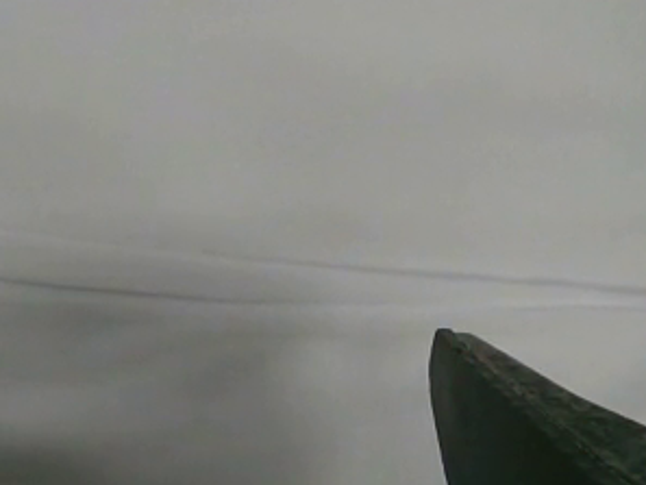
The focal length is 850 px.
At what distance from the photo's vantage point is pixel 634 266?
0.740 feet

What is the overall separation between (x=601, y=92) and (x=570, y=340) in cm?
6.2

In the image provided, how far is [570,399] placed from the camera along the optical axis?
0.112 m

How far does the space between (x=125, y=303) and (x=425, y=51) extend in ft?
0.291

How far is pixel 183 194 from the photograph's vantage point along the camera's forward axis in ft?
0.548

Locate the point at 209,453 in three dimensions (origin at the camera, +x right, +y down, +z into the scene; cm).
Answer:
(-2.3, 4.2, 16.9)

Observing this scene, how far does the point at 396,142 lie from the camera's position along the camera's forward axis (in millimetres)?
192

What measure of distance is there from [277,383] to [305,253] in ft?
0.091

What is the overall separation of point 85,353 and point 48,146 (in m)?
0.039

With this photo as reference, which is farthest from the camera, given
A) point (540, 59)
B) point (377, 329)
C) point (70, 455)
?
point (540, 59)

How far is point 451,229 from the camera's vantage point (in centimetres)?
19.9

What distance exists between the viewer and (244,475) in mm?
173

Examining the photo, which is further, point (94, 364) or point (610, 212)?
point (610, 212)

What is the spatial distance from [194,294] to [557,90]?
10.6 cm

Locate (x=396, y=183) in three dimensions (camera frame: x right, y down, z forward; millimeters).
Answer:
(16, -13, 191)

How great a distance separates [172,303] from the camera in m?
0.166

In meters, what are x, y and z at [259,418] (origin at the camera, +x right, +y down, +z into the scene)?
(-0.013, 0.036, 0.175)

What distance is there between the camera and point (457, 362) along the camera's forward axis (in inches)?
5.42

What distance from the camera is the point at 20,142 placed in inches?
5.98

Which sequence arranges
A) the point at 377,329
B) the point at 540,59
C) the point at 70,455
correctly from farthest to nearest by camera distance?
the point at 540,59
the point at 377,329
the point at 70,455

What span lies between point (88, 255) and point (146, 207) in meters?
0.015

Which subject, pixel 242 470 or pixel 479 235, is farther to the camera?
pixel 479 235

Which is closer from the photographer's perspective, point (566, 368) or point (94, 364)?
point (94, 364)
